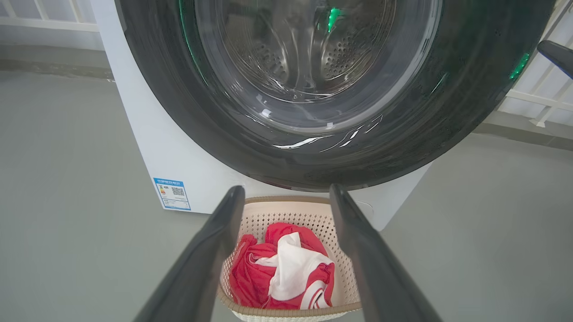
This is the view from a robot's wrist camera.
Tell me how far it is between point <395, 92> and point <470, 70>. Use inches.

4.0 in

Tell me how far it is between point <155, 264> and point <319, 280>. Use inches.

13.6 in

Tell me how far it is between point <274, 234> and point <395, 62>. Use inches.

15.7 in

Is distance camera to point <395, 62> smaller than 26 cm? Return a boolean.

false

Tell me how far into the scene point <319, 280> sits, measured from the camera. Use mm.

389 mm

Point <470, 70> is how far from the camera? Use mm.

294 mm

